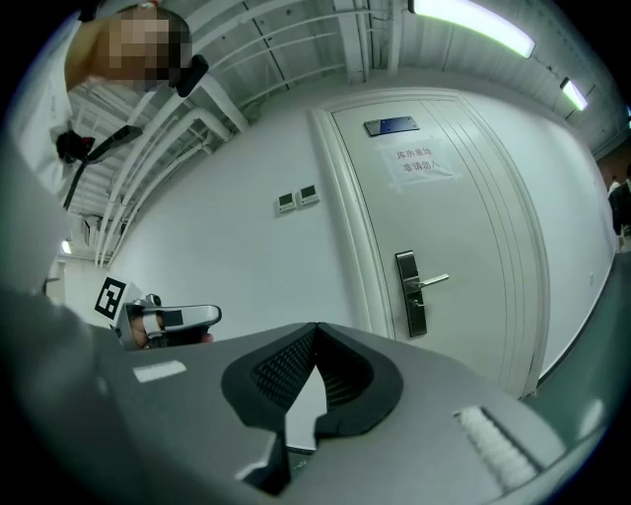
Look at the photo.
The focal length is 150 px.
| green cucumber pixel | green cucumber not found |
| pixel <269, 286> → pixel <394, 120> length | 1033mm |
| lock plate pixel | <409, 294> |
